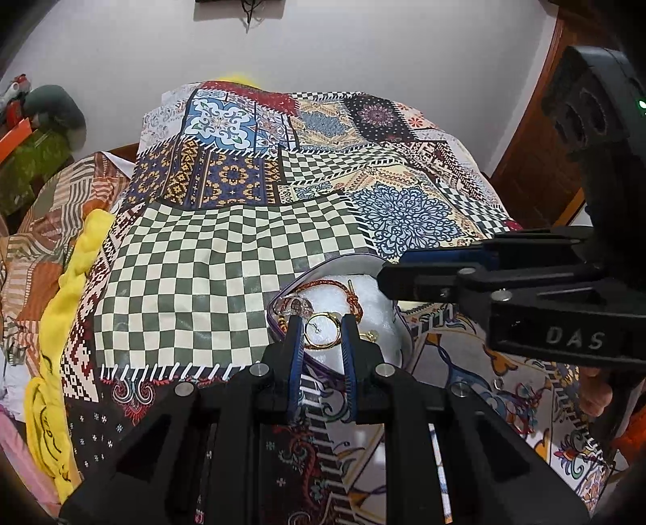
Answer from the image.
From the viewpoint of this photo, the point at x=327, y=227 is 0.244 m away.
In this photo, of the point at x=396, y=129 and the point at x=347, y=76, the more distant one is the point at x=347, y=76.
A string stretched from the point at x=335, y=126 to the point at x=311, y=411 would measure 0.576 m.
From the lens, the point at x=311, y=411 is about 0.146 m away.
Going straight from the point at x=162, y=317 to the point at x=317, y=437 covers 0.143 m.
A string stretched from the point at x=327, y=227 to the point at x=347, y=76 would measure 1.211 m.
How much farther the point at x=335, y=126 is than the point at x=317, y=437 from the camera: 0.403 m.
